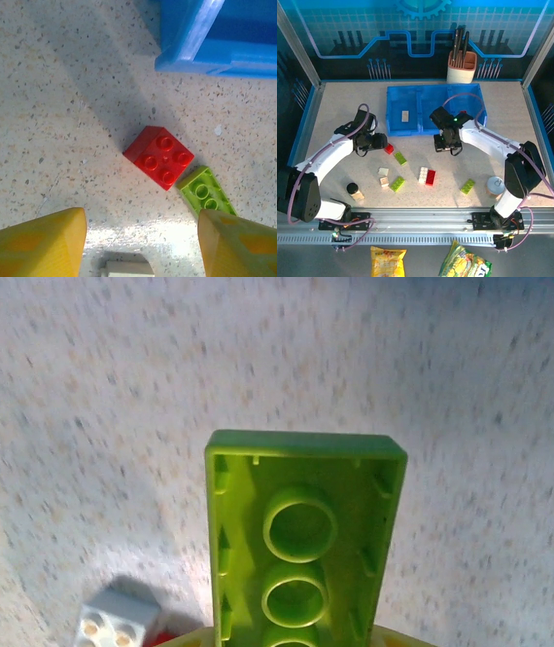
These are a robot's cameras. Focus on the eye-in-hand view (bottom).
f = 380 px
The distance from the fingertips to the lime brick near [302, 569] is 1 in.
